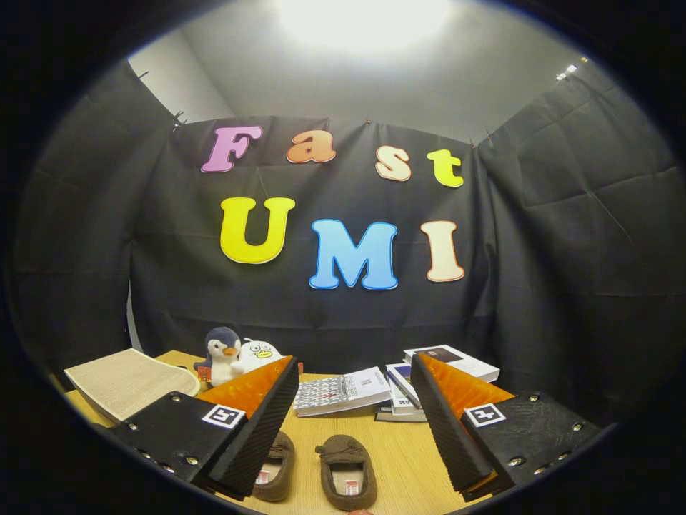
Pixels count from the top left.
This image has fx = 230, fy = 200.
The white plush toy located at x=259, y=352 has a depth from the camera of 582 mm.
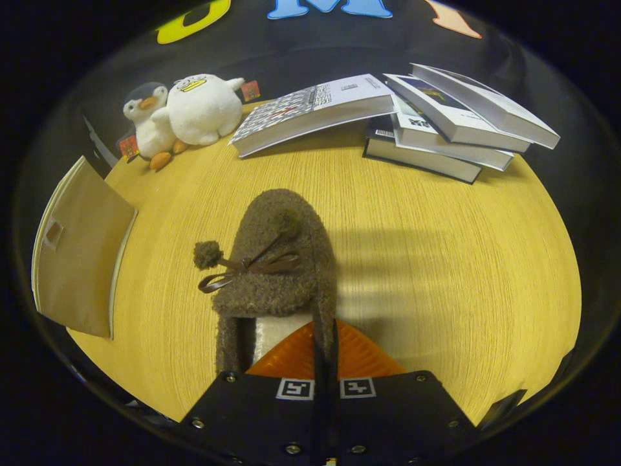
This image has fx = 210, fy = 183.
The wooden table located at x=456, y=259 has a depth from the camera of 175 mm.
